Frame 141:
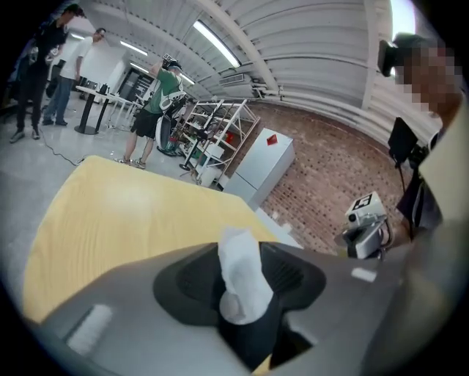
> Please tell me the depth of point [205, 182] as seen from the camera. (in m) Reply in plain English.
Point [205, 182] sits about 2.27 m away.
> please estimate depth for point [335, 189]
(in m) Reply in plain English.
I'd say 1.33 m.
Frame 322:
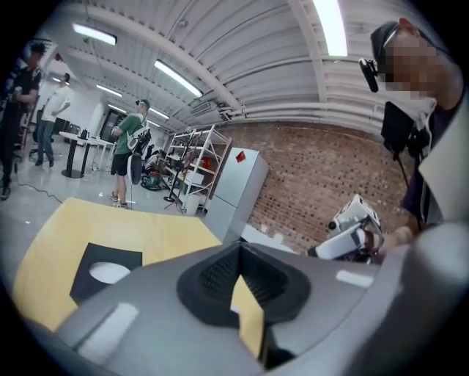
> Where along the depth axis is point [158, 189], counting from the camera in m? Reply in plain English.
Estimated at 2.70 m.
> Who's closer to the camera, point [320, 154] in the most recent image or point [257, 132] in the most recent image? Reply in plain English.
Closer: point [320, 154] in the most recent image
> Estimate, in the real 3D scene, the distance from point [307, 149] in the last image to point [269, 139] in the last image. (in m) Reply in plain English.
Around 0.78 m, point to point.
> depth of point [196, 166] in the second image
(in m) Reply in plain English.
It's about 2.22 m away.
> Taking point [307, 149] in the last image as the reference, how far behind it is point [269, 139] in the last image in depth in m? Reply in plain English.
That's about 0.48 m.
